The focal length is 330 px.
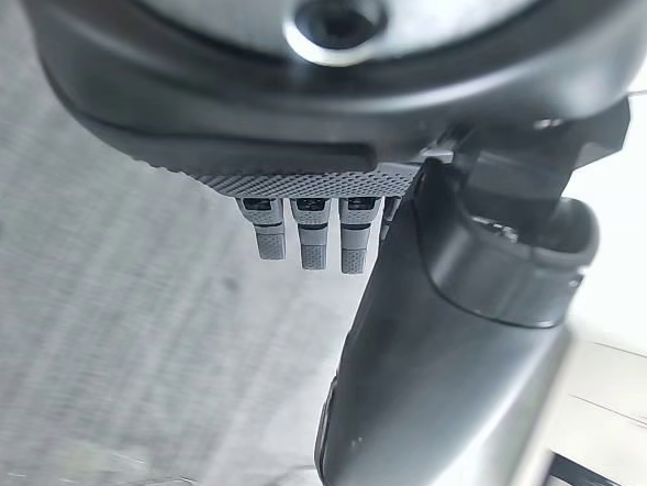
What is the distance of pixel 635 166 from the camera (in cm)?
84.5

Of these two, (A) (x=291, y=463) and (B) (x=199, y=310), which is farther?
(A) (x=291, y=463)

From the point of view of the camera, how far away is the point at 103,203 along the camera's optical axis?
20.68 inches

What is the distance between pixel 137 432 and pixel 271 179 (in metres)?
0.703

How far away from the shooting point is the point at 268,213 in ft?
0.432

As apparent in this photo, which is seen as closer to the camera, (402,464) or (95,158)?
(402,464)

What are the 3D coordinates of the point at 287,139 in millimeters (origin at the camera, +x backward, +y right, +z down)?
(-61, -7, -19)

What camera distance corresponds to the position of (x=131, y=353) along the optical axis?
1.899ft

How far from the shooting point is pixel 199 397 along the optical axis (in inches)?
26.37

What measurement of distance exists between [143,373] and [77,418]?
0.110 metres

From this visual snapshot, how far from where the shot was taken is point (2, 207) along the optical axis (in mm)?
459

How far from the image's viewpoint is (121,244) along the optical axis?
0.547 metres

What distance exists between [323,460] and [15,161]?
0.578m

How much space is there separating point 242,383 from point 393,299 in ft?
2.463

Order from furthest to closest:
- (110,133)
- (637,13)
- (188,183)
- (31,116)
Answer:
1. (188,183)
2. (31,116)
3. (110,133)
4. (637,13)

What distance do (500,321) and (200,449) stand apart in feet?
2.666

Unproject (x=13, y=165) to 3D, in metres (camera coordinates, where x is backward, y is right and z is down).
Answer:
(-0.460, -0.410, -0.102)

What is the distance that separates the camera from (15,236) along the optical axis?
1.545 feet

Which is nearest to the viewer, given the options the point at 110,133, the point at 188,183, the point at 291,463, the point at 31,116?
the point at 110,133

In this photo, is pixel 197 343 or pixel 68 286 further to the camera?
pixel 197 343

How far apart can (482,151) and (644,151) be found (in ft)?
3.533

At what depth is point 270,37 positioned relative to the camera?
5.1cm

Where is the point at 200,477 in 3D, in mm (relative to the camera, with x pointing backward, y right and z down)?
(-703, -262, 501)
